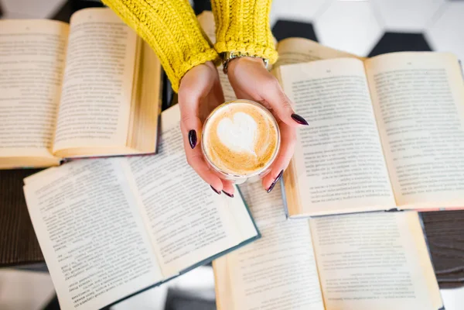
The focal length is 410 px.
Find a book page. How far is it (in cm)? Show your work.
Position in the image: (184, 205)
Edge pixels: (162, 112), (210, 256)
Size in pixels = sqrt((210 - 162)^2 + (256 - 112)^2) = 152 px
Physical size ≈ 19.0 cm
Distance from the camera = focal length * physical size / size in pixels = 410 * 19.0 / 152 = 51.2 cm
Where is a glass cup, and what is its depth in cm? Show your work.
Position in the image: (237, 176)
Edge pixels: (230, 101), (248, 181)
Size in pixels = sqrt((248 - 230)^2 + (181 - 101)^2) = 82 px
Physical size ≈ 8.8 cm
Distance from the camera = focal length * physical size / size in pixels = 410 * 8.8 / 82 = 44.0 cm
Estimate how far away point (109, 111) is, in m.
0.502
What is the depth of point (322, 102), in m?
0.513
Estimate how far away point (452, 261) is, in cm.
51.5
